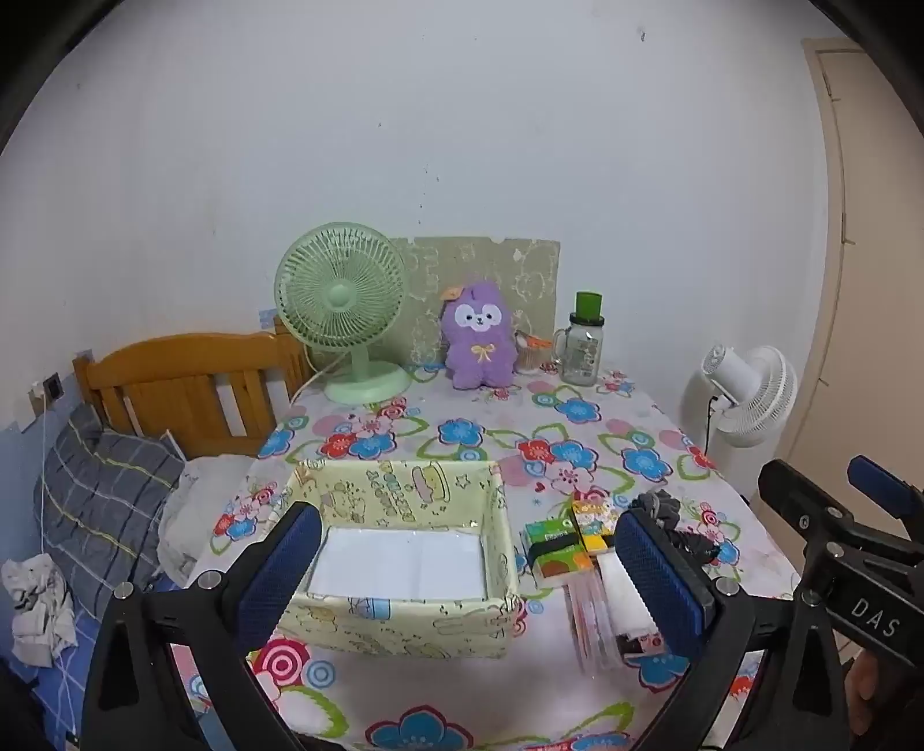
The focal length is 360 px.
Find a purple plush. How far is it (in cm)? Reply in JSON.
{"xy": [476, 322], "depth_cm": 68.6}
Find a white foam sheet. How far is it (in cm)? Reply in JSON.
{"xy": [392, 564], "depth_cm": 32.7}
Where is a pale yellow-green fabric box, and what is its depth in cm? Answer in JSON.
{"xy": [460, 496], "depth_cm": 34.3}
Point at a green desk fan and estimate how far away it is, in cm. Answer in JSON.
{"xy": [341, 282], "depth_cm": 50.0}
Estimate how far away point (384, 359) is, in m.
0.81
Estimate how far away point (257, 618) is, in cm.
6.0
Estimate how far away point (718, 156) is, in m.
0.59
